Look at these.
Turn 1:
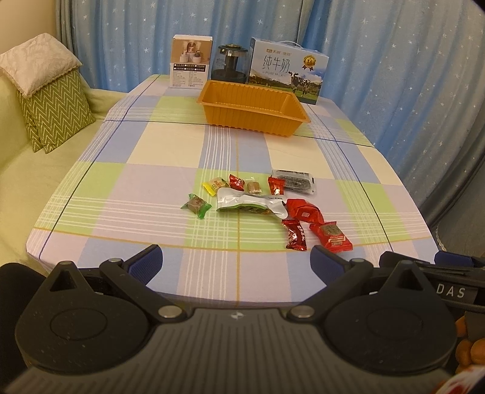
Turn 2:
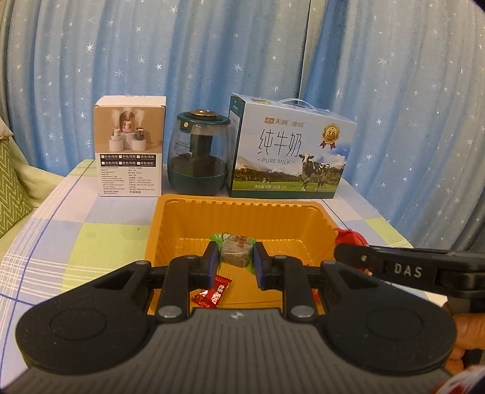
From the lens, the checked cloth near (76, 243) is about 11.1 inches away.
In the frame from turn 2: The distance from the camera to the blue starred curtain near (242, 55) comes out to 24.4 inches.
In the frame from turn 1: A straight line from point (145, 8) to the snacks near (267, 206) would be 45.3 inches long.
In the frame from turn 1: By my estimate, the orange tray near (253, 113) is 19.6 inches from the camera.
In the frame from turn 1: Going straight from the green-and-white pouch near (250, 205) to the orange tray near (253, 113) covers 9.9 inches.
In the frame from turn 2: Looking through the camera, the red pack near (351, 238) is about 7.2 inches away.
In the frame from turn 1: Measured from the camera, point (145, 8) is 30.6 inches away.
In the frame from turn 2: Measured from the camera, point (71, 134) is 29.9 inches away.
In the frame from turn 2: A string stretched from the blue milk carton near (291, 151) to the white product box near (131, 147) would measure 12.3 inches.
